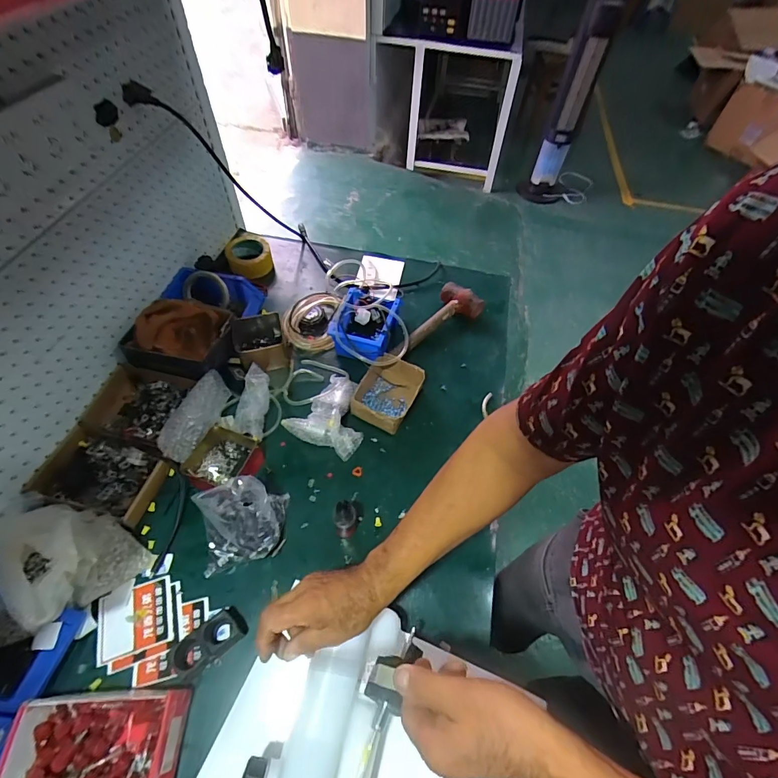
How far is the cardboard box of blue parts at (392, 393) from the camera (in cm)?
77.5
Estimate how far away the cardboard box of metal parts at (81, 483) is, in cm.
66.5
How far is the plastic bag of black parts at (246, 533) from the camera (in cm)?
61.5
